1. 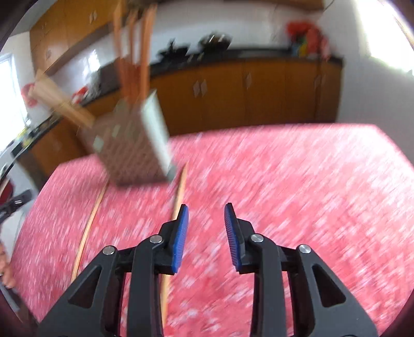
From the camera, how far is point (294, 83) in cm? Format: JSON {"estimate_cm": 114.0}
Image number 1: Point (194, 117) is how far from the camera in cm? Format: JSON {"estimate_cm": 135.8}
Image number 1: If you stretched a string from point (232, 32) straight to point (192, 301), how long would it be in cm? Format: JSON {"estimate_cm": 199.6}
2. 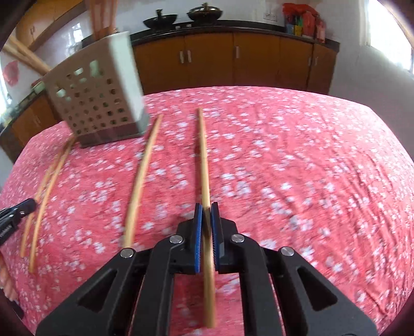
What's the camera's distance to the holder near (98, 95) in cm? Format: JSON {"estimate_cm": 14.7}
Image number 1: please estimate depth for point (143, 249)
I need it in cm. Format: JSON {"estimate_cm": 6.8}
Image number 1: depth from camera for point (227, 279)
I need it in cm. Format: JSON {"estimate_cm": 14.3}
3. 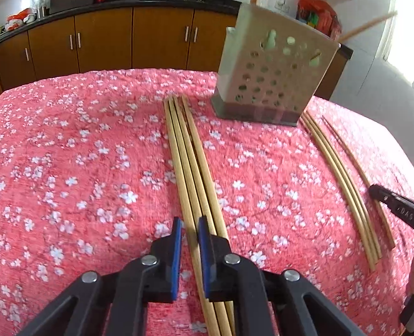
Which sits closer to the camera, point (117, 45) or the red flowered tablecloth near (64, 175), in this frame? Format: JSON {"estimate": "red flowered tablecloth near (64, 175)"}
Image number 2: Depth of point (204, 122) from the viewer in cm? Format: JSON {"estimate_cm": 21.4}
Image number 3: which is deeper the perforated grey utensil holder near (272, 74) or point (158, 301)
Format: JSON {"estimate": "perforated grey utensil holder near (272, 74)"}
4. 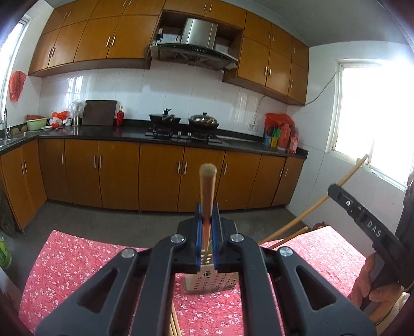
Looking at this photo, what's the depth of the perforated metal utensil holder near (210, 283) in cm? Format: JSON {"estimate_cm": 27.8}
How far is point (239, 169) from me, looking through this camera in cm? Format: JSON {"estimate_cm": 154.4}
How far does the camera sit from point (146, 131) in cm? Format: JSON {"estimate_cm": 146.7}
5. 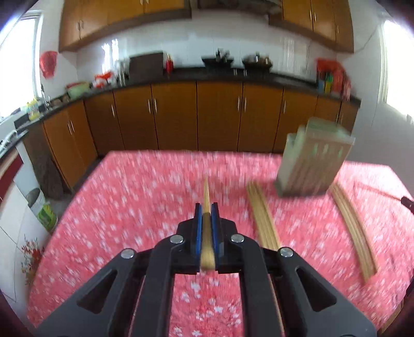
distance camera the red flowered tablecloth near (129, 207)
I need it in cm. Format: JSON {"estimate_cm": 25.7}
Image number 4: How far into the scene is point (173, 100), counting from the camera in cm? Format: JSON {"estimate_cm": 165.4}
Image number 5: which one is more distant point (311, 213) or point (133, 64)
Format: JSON {"estimate": "point (133, 64)"}
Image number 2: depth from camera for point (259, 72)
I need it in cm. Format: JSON {"estimate_cm": 115.0}
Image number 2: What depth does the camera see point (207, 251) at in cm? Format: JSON {"estimate_cm": 10.6}
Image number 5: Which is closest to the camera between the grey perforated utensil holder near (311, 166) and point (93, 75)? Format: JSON {"estimate": "grey perforated utensil holder near (311, 166)"}
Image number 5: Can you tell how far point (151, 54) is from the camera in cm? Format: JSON {"estimate_cm": 134.0}
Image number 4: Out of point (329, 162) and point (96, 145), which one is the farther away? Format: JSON {"estimate": "point (329, 162)"}
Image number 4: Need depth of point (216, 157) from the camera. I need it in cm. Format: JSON {"estimate_cm": 143.5}
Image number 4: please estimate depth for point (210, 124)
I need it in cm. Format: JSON {"estimate_cm": 149.6}
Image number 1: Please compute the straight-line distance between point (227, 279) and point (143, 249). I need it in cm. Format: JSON {"estimate_cm": 12.2}
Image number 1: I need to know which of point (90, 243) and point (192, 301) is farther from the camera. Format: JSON {"estimate": "point (90, 243)"}
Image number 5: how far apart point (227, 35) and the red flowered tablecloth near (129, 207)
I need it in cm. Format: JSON {"estimate_cm": 187.3}
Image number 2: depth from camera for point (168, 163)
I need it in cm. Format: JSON {"estimate_cm": 16.9}
